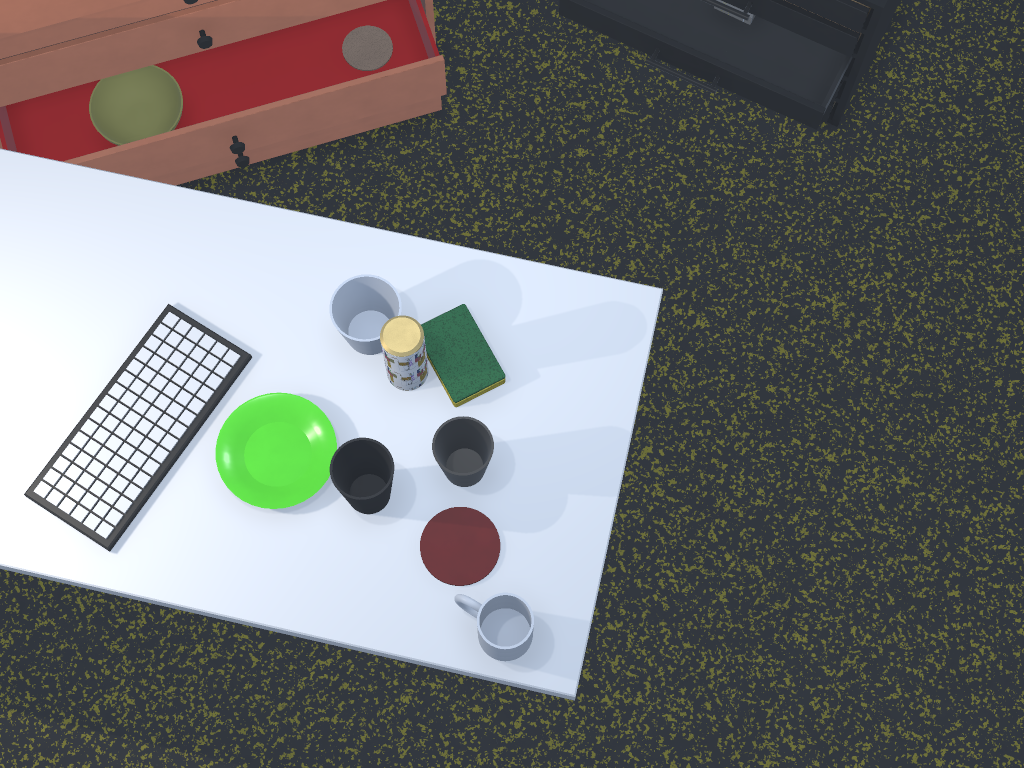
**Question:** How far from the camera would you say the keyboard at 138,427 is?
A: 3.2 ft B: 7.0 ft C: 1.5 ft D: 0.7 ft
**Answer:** B

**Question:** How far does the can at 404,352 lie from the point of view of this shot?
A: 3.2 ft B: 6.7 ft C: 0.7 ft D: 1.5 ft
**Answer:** B

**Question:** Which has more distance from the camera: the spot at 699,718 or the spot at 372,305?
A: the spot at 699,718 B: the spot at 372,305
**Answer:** A

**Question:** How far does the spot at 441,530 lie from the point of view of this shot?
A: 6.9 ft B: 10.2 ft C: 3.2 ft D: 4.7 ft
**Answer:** A

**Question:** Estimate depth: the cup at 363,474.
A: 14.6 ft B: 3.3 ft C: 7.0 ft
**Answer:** C

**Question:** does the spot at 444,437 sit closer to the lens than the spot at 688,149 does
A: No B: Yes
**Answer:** B

